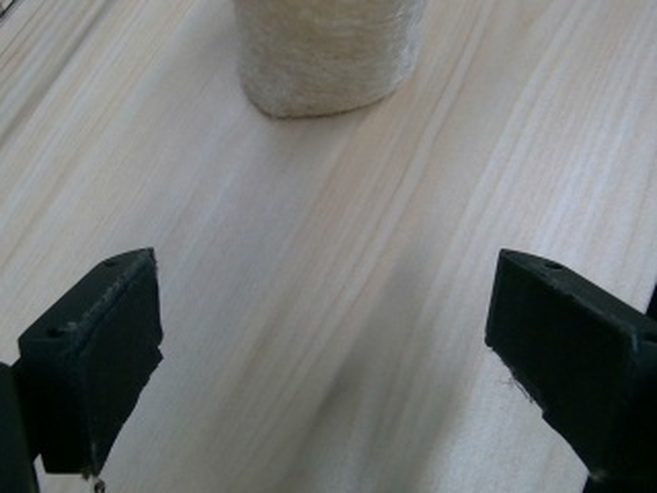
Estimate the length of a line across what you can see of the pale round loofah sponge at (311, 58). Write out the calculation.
Real size ≈ 5.8 cm
Edge pixels: (241, 58), (415, 58)
Size in the image = 415 - 241 = 174 px
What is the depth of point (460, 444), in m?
0.130
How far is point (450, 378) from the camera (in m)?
0.135
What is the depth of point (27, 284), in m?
0.152
